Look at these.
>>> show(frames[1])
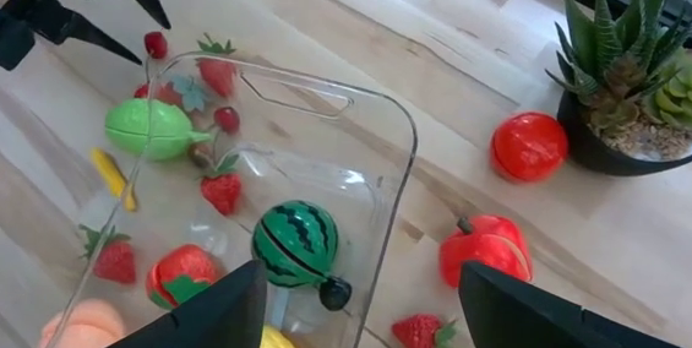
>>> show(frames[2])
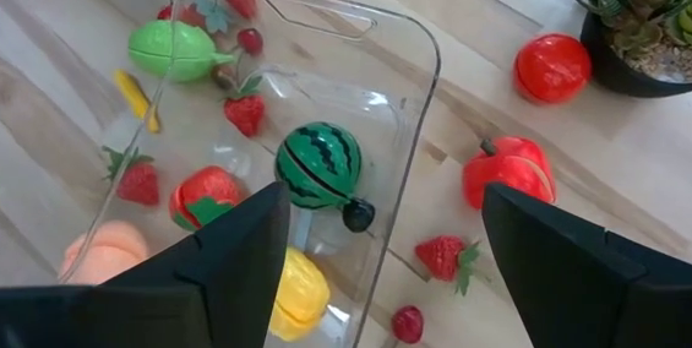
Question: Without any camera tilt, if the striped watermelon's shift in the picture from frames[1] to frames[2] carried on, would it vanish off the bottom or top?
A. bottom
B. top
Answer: B.

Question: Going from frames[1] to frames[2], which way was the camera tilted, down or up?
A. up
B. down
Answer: B.

